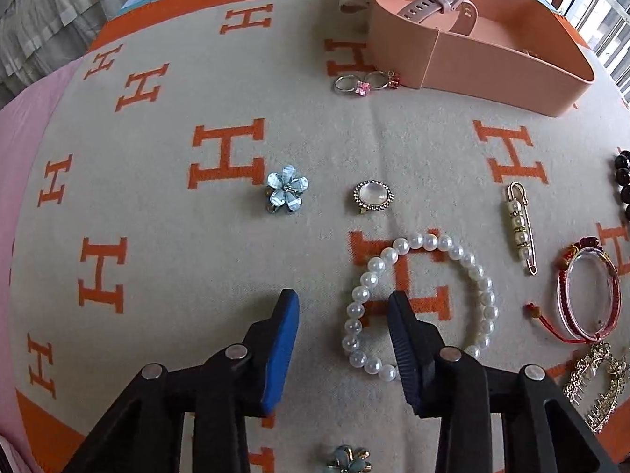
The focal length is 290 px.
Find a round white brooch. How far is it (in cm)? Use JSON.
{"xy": [372, 197], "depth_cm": 13.9}
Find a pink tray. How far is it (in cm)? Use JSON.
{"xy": [504, 69], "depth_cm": 13.6}
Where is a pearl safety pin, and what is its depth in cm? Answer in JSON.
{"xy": [522, 227], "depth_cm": 13.2}
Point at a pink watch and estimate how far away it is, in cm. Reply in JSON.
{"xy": [439, 2], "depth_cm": 12.1}
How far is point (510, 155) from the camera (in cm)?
15.2
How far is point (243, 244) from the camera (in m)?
0.134
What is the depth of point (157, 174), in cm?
14.6
